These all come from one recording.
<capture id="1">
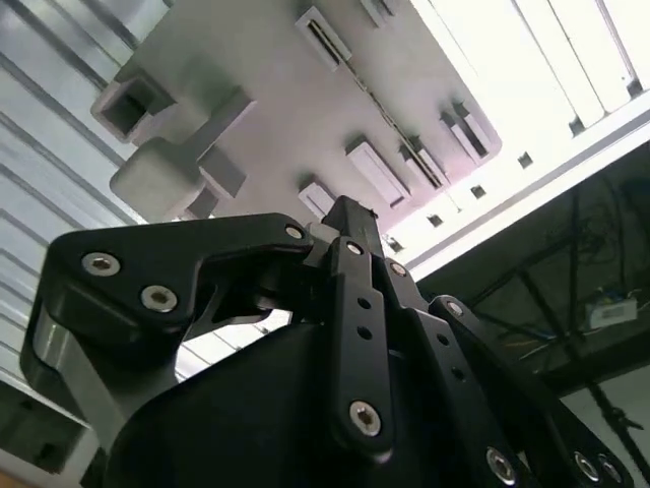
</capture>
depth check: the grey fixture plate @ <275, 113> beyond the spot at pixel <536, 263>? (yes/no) no
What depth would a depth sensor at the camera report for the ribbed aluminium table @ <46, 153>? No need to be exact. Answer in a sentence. That's 31 centimetres.
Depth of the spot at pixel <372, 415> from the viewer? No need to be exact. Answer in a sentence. The depth is 7 centimetres.
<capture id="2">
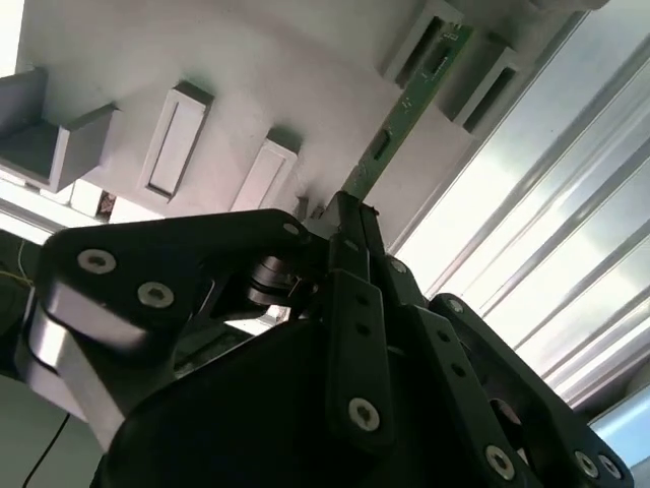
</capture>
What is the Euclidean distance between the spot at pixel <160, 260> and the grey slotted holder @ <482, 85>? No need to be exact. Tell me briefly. Roughly 15 centimetres in a straight line.
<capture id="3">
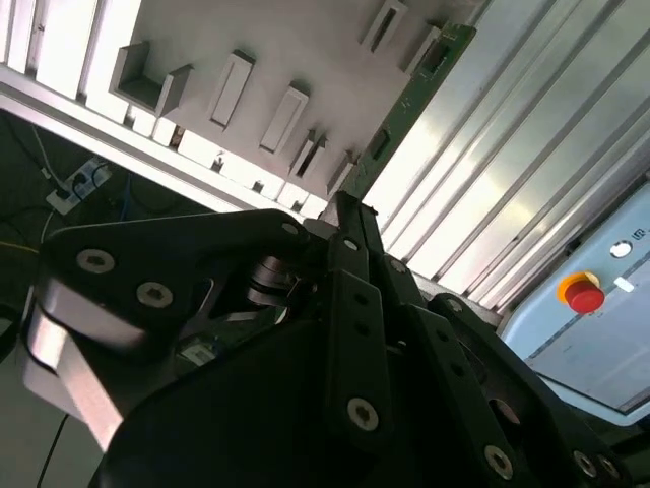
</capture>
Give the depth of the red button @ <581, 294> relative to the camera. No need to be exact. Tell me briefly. About 35 centimetres from the camera.
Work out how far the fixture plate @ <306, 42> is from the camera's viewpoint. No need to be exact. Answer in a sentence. That's 29 centimetres.
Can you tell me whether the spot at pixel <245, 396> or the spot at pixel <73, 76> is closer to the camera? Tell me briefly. Closer: the spot at pixel <245, 396>
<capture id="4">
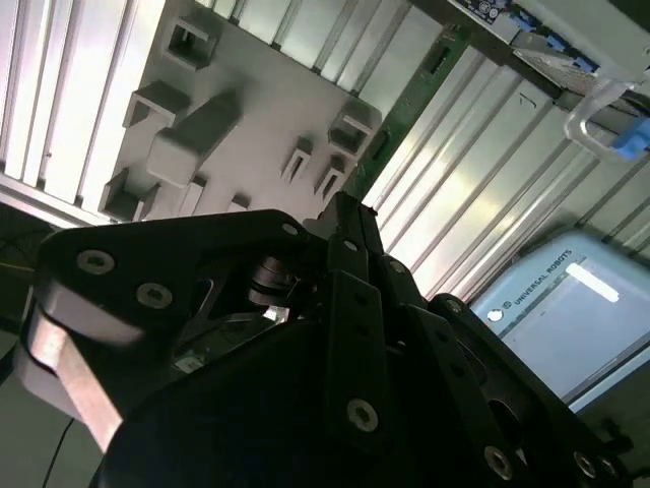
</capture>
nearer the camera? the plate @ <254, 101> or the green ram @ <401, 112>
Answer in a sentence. That's the green ram.
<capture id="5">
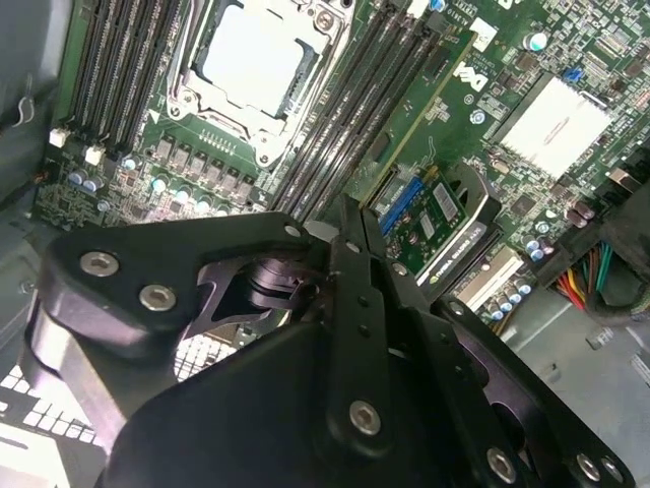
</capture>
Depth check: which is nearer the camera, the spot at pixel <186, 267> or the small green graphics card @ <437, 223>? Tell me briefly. The spot at pixel <186, 267>.
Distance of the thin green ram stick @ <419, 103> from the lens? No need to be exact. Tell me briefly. 21 centimetres, roughly.
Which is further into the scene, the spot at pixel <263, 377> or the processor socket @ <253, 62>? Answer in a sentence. The processor socket @ <253, 62> sits farther back.
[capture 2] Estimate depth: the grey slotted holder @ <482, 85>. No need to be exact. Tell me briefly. 17 centimetres, roughly.
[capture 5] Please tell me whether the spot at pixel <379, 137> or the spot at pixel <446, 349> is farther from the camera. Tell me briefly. Probably the spot at pixel <379, 137>.
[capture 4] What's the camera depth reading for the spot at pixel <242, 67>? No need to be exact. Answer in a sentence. Its depth is about 35 centimetres.
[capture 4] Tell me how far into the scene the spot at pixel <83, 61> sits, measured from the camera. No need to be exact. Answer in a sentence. Its depth is about 35 centimetres.
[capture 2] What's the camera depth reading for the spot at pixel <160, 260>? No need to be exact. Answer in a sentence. I'd estimate 8 centimetres.
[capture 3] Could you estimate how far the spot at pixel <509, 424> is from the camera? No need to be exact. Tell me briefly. Close to 10 centimetres.
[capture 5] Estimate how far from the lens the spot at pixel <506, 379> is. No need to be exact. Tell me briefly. Approximately 10 centimetres.
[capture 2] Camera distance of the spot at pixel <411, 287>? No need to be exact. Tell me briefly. Maybe 12 centimetres.
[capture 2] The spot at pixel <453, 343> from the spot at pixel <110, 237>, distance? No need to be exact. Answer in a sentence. They're about 8 centimetres apart.
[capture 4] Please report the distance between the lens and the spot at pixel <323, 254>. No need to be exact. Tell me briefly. Roughly 12 centimetres from the viewpoint.
